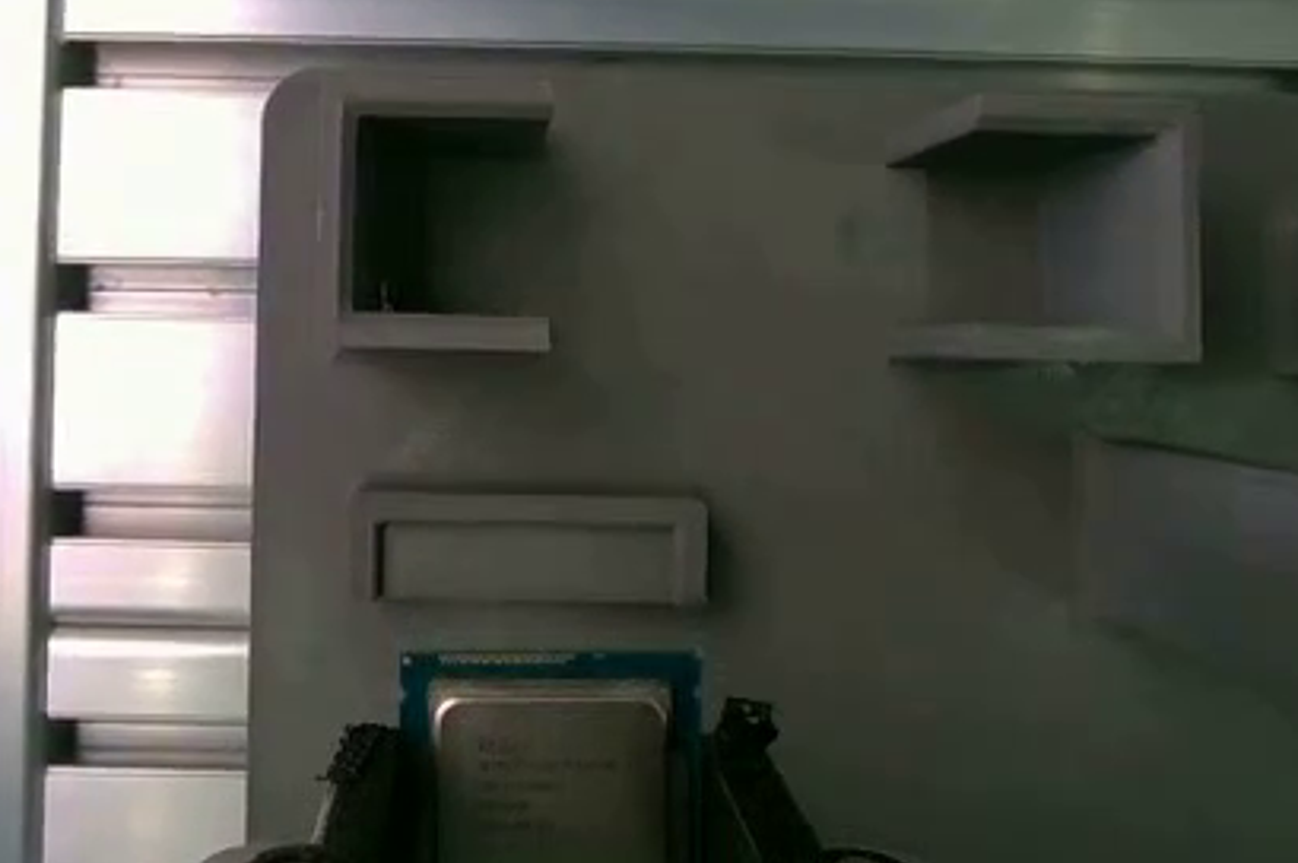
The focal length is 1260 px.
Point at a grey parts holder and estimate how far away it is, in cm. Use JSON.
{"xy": [1061, 201], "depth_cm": 20.8}
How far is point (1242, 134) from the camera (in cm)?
22.1
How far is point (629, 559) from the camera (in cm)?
20.6
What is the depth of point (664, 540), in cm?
20.6
